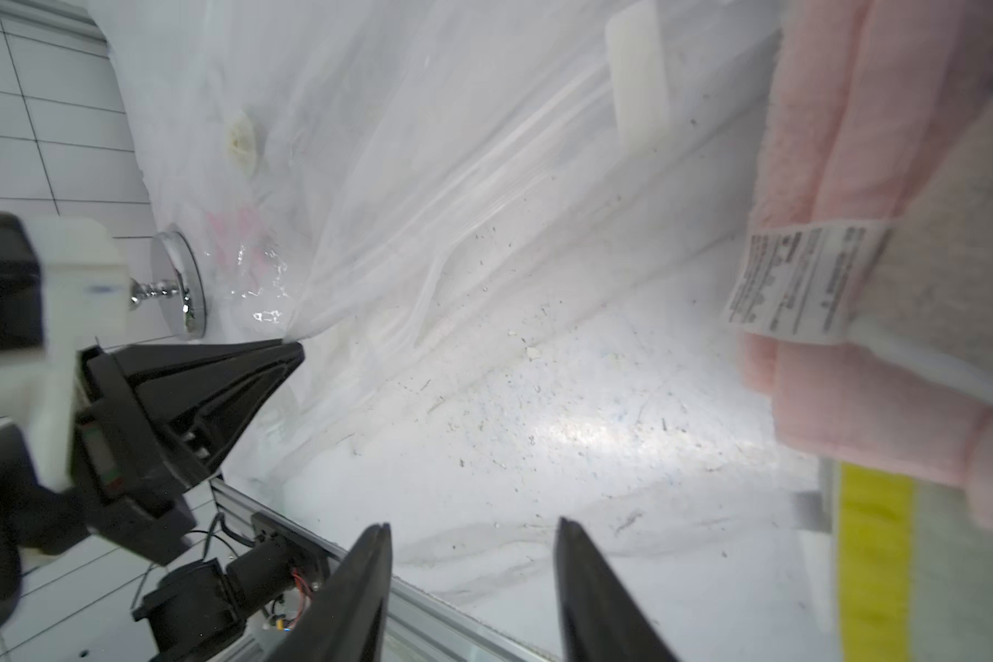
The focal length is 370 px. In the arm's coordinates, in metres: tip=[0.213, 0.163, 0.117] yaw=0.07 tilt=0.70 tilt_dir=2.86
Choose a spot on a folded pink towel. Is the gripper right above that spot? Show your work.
Folded pink towel: at (854, 172)
Going straight down, the gripper lands at: (618, 404)
Offset right in the image ≈ 0.062 m
Offset up in the image ≈ 0.086 m
Image right, in the arm's axes = (cos(yaw), sin(yaw)) = (cos(0.07), sin(0.07)) = (0.998, 0.070)
Image up, in the arm's axes = (-sin(yaw), cos(yaw)) = (-0.070, 0.998)
Move = offset right × image right + offset up × image up = 0.062 × (0.998, 0.070) + 0.086 × (-0.070, 0.998) = (0.056, 0.090) m
New position = tip + move = (0.213, 0.163) + (0.056, 0.090) = (0.269, 0.253) m
Distance to move = √(0.056² + 0.090²) = 0.106 m
Lined up (within 0.02 m)? 0.106 ≥ 0.02, so no
